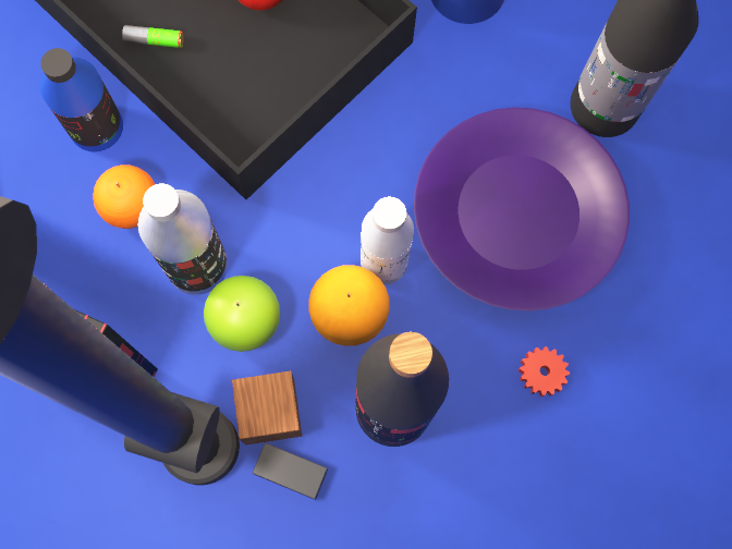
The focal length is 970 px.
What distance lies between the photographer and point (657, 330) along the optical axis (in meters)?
0.998

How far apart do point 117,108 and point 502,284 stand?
1.479 ft

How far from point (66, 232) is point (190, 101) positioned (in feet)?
0.640

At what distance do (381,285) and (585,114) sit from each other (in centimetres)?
29.4

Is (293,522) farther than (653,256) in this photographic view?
No

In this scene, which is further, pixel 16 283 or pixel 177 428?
pixel 177 428

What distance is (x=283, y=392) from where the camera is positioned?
918 mm

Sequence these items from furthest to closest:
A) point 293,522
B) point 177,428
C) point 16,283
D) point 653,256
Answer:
1. point 653,256
2. point 293,522
3. point 177,428
4. point 16,283

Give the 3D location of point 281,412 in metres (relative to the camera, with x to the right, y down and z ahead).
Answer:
(-0.080, 0.131, 0.913)

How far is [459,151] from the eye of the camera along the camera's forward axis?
3.391 ft

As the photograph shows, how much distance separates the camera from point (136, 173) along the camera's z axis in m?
0.979

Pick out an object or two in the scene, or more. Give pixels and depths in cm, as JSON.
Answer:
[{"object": "bottle", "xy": [182, 239], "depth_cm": 85.4}, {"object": "plate", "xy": [522, 208], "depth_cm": 102.7}, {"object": "battery", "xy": [153, 36], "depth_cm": 105.8}]

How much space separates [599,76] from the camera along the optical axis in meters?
0.958

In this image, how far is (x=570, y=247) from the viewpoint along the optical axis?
3.333 ft

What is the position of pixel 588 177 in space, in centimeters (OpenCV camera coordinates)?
(23.6, -10.3, 103.1)

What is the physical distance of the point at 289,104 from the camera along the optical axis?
3.469 ft

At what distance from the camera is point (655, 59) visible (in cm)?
88.5

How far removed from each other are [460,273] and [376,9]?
31.6 cm
